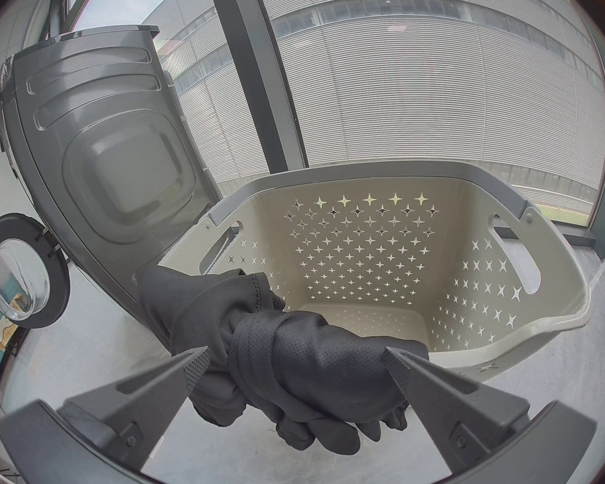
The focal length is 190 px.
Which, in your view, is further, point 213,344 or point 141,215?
point 141,215

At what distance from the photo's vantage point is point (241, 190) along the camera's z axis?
11.67 inches

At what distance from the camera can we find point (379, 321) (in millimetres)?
410

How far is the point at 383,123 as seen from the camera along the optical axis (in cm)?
51.5

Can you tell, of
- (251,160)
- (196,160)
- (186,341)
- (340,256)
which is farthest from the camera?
(251,160)

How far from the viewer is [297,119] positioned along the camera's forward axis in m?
0.578

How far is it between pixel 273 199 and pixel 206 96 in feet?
2.091

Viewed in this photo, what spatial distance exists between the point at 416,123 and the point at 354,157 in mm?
233

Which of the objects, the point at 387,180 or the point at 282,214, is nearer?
the point at 387,180

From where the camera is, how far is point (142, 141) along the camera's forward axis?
0.296 metres

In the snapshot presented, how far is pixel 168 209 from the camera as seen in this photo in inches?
14.64

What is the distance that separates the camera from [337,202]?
0.301 m

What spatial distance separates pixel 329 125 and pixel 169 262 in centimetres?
61.3

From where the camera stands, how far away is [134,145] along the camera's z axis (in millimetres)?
280

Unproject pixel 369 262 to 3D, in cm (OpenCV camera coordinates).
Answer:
(13.4, 4.0, 36.4)

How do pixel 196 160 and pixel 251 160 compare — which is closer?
pixel 196 160

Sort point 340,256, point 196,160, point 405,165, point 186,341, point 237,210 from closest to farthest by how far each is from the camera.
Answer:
point 186,341 < point 405,165 < point 237,210 < point 340,256 < point 196,160

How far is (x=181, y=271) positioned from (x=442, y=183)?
36.2 cm

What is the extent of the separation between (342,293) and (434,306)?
0.206 metres

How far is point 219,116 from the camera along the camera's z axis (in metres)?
0.617

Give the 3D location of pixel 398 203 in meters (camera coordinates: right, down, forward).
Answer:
(0.149, -0.061, 0.274)

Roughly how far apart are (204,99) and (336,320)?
900 millimetres

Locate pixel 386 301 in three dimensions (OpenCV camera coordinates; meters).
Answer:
(0.200, 0.140, 0.415)
